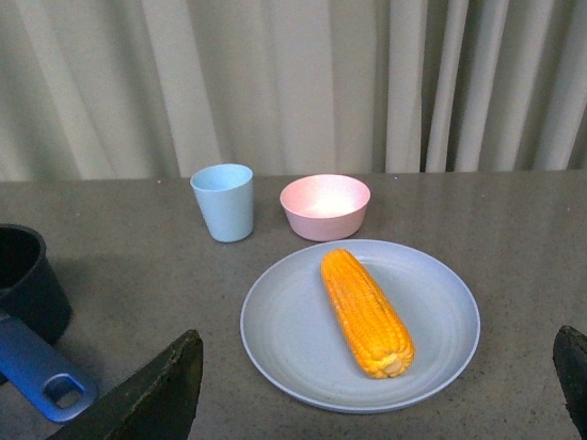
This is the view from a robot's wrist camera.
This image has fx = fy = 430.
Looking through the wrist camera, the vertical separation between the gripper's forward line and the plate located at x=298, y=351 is 210 mm down.
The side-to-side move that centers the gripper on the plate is 48 mm left.
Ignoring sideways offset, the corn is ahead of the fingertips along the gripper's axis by 215 mm.
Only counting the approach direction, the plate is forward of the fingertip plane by 211 mm.
